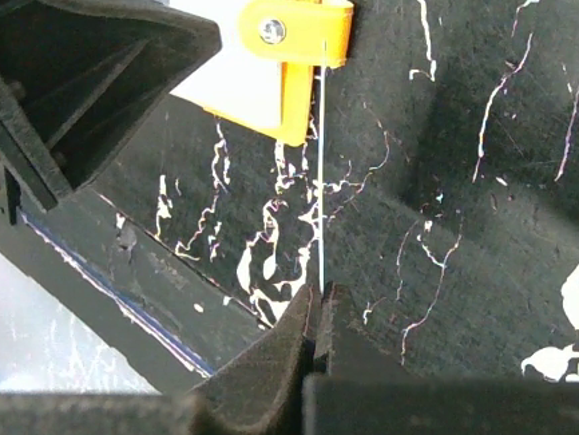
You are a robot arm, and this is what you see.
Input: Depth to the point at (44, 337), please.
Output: About 51.4 centimetres.
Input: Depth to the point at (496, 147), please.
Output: About 19.4 centimetres.
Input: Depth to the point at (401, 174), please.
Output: About 22.4 centimetres.
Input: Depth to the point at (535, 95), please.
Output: About 18.0 centimetres.
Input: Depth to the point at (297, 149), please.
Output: About 25.4 centimetres.
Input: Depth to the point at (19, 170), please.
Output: About 16.6 centimetres.
